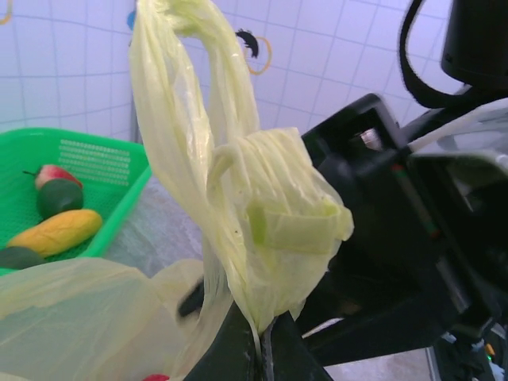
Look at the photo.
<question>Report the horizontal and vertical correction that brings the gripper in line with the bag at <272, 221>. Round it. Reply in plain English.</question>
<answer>Aiming the tool tip at the bag at <272, 221> without moving forward requires 0.00 meters to the right and 0.03 meters up.</answer>
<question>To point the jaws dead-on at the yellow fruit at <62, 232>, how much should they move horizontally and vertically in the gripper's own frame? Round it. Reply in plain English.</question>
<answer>To line the gripper up with the yellow fruit at <62, 232> in its own frame, it should move 0.26 meters to the left and 0.17 meters down.</answer>
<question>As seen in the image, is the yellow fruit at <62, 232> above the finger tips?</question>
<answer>Yes.</answer>
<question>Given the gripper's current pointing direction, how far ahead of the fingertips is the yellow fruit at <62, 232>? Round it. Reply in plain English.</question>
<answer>To be level with the yellow fruit at <62, 232>, the gripper must still advance 0.28 meters.</answer>
